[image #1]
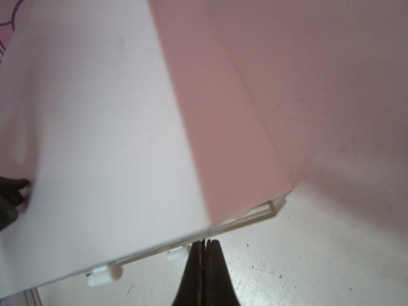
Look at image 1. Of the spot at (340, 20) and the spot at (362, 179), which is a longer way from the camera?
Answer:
spot at (340, 20)
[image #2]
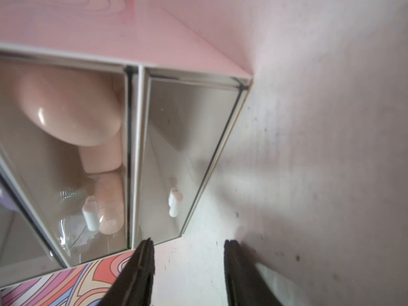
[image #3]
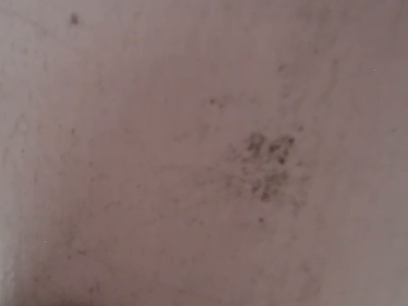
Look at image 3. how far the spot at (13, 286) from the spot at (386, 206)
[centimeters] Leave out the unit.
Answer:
8.8
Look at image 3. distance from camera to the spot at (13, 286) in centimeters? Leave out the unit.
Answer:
7.7
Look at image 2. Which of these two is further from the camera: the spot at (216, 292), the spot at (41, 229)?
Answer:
spot at (216, 292)
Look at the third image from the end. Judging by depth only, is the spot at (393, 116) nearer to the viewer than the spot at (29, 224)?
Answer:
no
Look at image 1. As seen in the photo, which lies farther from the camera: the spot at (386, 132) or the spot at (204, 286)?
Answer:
spot at (386, 132)
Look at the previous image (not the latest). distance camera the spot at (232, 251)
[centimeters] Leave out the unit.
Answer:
8.4
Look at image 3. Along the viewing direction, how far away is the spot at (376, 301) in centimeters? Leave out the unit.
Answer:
10.1
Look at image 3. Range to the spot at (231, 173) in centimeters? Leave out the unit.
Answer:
8.6
